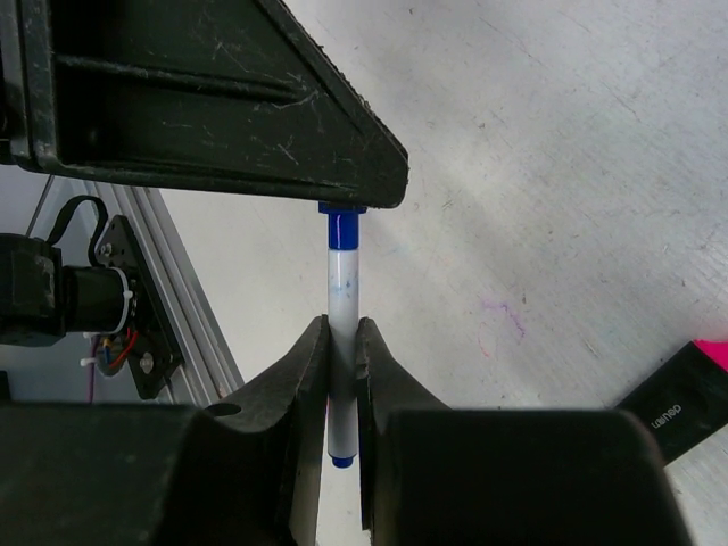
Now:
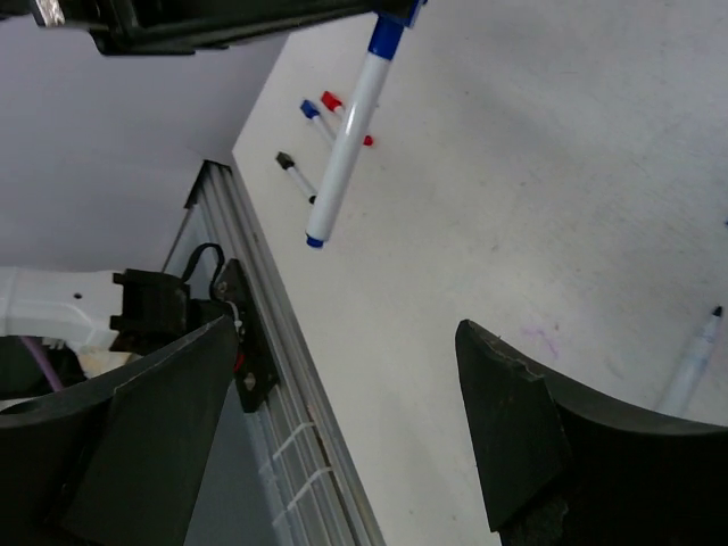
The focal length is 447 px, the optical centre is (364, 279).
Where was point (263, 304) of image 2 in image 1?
[159, 268]
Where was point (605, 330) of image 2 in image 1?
[583, 304]
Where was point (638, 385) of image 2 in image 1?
[621, 367]
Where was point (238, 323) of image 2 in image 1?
[128, 294]
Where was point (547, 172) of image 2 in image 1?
[515, 113]
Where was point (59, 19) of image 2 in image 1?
moved
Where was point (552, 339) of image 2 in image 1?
[519, 314]
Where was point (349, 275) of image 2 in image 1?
[267, 235]
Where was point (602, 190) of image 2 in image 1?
[582, 137]
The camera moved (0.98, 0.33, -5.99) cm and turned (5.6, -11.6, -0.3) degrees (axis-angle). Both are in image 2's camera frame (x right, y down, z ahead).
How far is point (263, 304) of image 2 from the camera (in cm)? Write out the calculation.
Match in image 1: (159, 268)
Lens distortion: small
Without the rotation = (159, 268) rotated by (-5.6, 11.6, 0.3) degrees = (260, 310)
Shift in y = 310 - 304 = 6 px, too small to triangulate
Depth by eye ≈ 52.8 cm
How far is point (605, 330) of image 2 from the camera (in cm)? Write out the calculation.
Match in image 1: (583, 304)
Lens distortion: small
Without the rotation = (583, 304) rotated by (-5.6, 11.6, 0.3) degrees = (713, 356)
Shift in x = 713 - 605 = 108 px
Pixels from centre = 713 - 364 = 349 px
Depth = (focal length × move right - pixels from centre × move ahead) / shift = (447 × 0.98 - 349 × (-5.99)) / 108 = (438.06 - (-2090.51)) / 108 = 2528.57 / 108 = 23.4 cm
